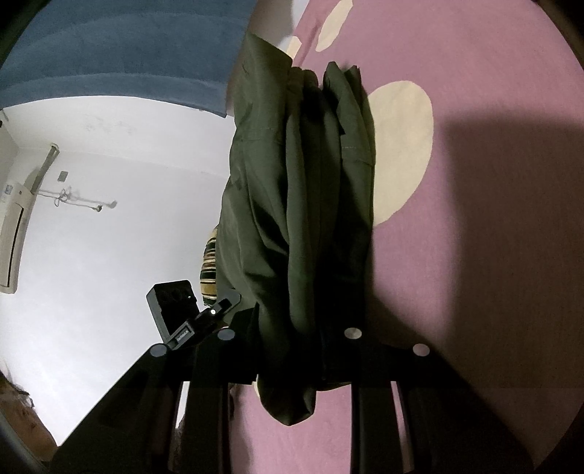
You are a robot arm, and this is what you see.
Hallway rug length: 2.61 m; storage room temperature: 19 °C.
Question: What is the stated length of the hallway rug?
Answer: 2.61 m

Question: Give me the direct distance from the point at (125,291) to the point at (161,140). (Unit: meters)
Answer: roughly 0.895 m

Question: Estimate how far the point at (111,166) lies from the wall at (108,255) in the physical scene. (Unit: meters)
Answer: Roughly 0.626 m in a straight line.

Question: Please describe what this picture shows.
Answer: A black gripper is holding a rumpled dark green fabric item above a pink surface with pale yellow spots, with white walls visible in the tilted background.

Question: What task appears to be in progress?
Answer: A piece of fabric appears to be being picked up or handled with a gripper.

